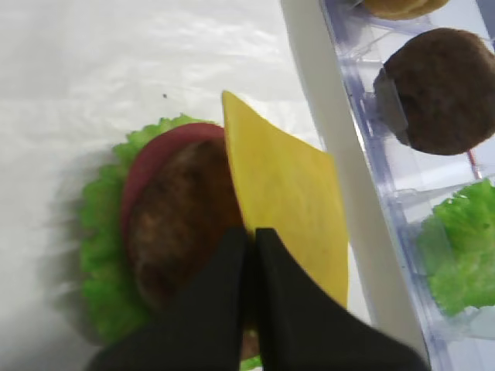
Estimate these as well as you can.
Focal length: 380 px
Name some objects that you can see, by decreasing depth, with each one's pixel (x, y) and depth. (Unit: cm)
- clear plastic tray: [409, 182], 28.8 cm
- green lettuce leaf: [456, 243], 28.0 cm
- brown burger patty: [436, 93], 27.1 cm
- clear plastic tray: [77, 76], 17.3 cm
- red tomato slice: [161, 148], 14.9 cm
- green lettuce leaf: [116, 307], 13.9 cm
- brown burger patty: [180, 219], 13.8 cm

